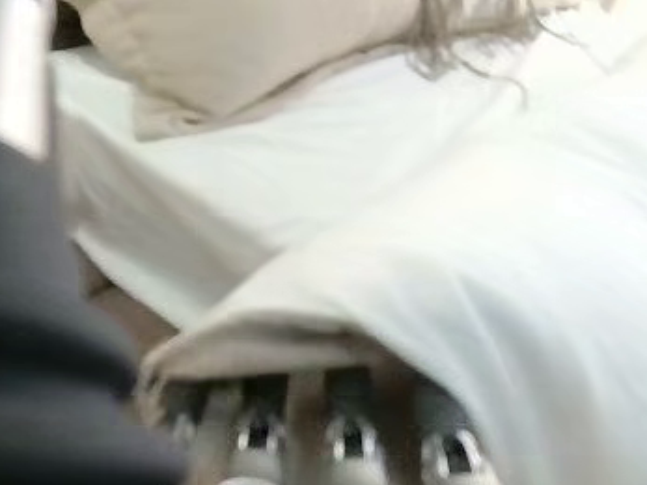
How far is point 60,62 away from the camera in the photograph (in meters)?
0.723

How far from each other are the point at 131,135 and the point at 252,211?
18.8cm

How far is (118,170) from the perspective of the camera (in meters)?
0.640

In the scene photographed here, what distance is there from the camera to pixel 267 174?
611 millimetres

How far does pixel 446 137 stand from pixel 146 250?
0.416m

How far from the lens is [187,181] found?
1.943 ft

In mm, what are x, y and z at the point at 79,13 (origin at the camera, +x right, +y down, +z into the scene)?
(-314, -292, 727)

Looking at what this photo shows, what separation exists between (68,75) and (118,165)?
0.534 feet

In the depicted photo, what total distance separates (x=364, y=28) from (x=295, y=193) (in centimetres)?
45.1

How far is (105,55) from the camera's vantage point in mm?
717

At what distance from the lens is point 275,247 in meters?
0.544

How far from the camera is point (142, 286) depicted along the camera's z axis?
0.662m

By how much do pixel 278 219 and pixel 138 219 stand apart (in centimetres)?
19.5

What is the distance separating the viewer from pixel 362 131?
737mm

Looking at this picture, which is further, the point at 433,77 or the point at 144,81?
the point at 433,77

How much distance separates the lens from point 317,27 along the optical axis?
0.831m

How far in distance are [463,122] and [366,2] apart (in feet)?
0.872

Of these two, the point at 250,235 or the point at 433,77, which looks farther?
the point at 433,77

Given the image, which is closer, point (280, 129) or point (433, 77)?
point (280, 129)

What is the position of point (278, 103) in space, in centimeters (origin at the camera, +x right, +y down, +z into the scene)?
(-6.0, -18.1, 75.4)

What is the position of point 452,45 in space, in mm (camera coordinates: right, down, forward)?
(231, -355, 1095)
